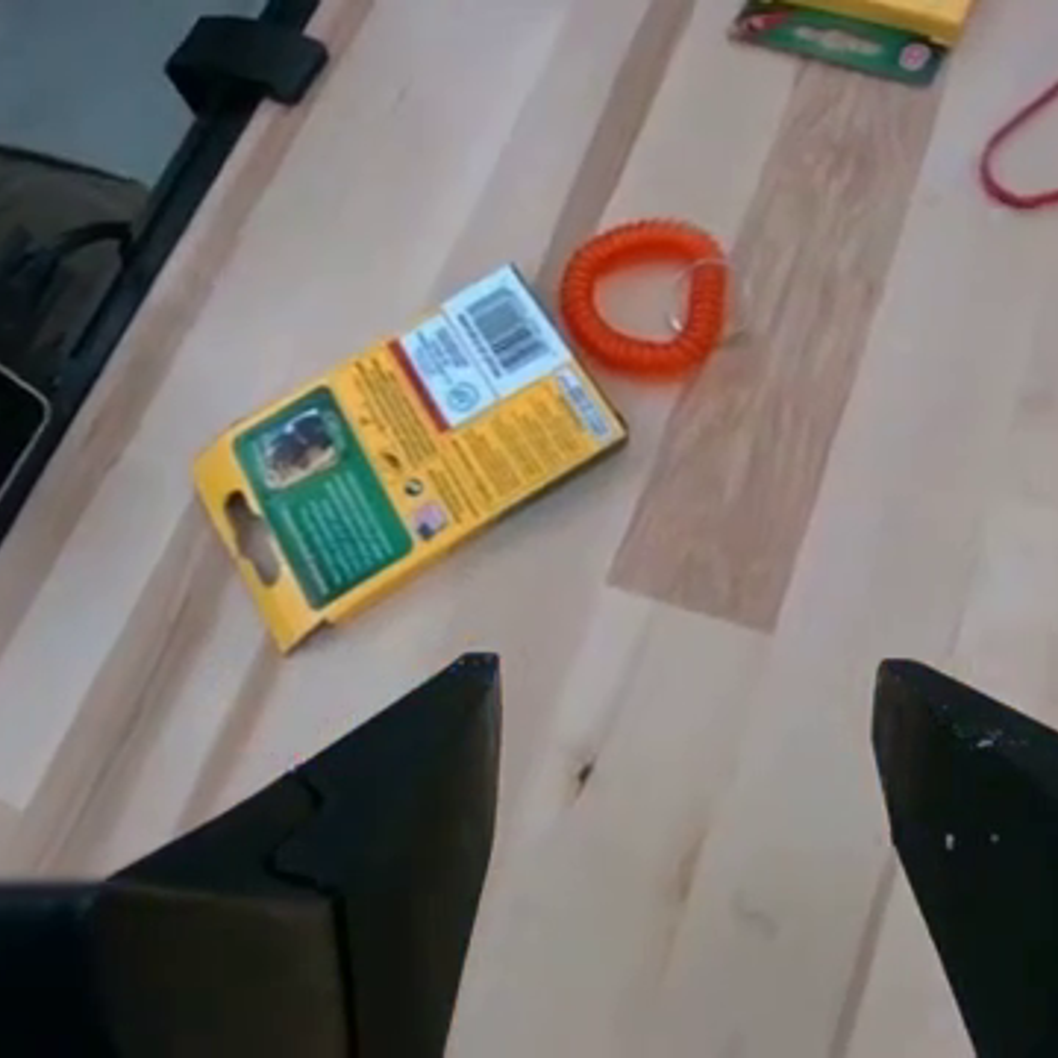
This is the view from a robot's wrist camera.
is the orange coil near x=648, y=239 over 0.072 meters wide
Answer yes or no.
No.
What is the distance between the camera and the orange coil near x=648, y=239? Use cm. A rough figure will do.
The camera is 29 centimeters from the orange coil near x=648, y=239.
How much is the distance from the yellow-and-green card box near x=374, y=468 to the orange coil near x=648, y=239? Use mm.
It's about 108 millimeters.
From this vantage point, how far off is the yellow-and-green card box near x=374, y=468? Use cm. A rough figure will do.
27 centimeters or so.
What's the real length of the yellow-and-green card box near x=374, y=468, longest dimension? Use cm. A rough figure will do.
11 centimeters end to end.
